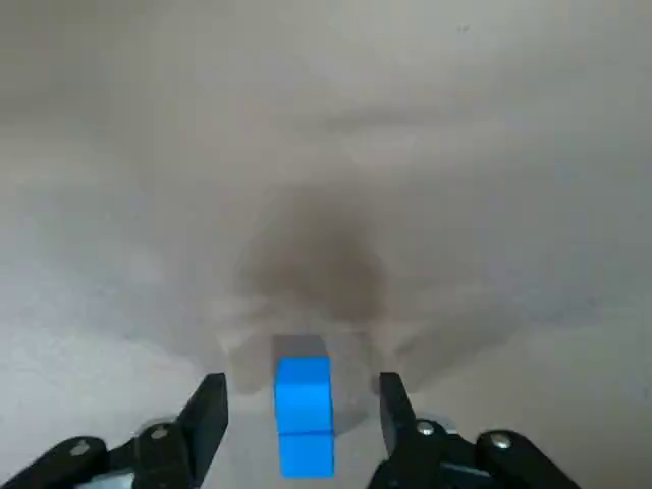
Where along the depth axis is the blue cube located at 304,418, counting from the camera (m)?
0.138 metres.
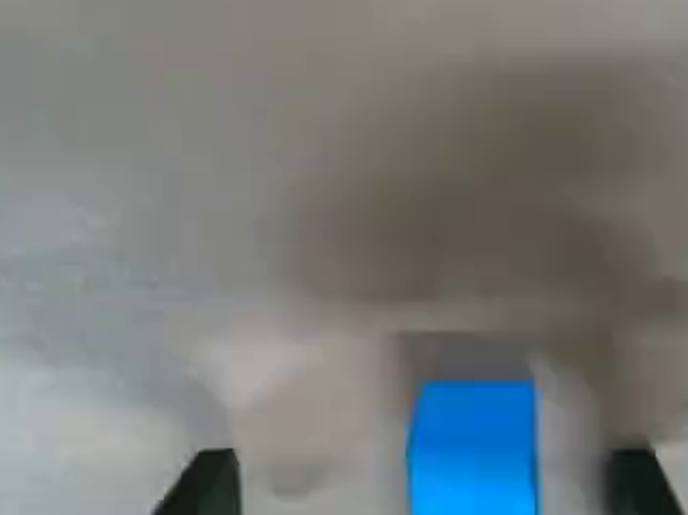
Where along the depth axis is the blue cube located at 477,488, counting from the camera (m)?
0.123 metres.
